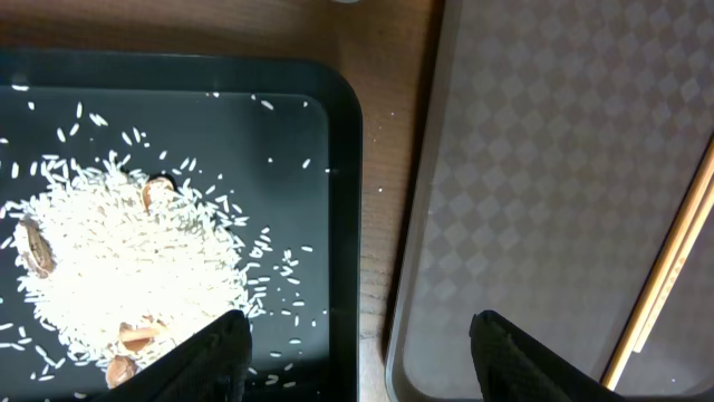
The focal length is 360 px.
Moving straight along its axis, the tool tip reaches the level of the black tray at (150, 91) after 10.4 centimetres.
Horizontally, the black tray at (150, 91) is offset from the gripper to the left.
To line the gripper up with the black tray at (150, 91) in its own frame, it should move 9.8 centimetres to the left and 4.4 centimetres up.
